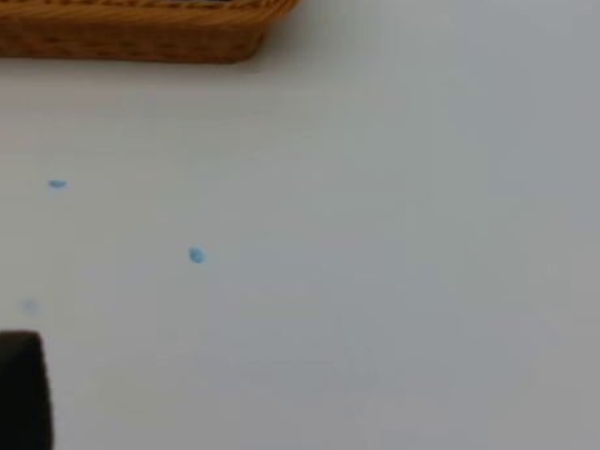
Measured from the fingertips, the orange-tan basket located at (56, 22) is 42 cm away.
